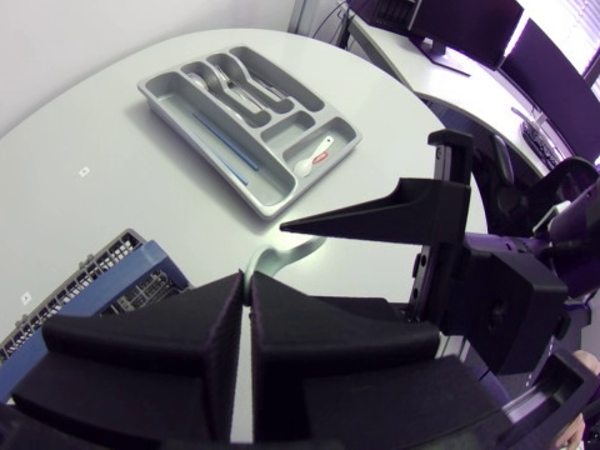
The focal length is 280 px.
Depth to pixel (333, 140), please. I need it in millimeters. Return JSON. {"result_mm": 546}
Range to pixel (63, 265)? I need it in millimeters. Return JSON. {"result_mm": 295}
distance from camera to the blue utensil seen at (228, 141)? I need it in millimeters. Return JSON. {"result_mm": 470}
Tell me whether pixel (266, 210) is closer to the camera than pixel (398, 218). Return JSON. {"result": false}
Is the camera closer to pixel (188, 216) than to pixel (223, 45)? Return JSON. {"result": true}
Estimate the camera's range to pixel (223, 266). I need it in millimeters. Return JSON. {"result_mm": 376}
